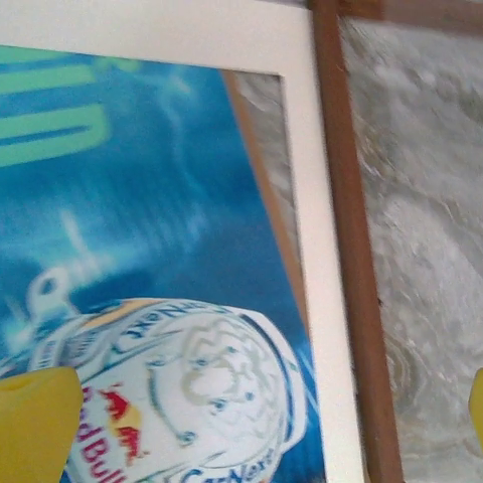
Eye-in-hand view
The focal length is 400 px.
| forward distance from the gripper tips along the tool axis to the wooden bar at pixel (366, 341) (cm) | 12.8 |
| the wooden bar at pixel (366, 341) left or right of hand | right |
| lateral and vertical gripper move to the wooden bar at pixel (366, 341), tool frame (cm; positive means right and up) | [5.8, -9.1] |
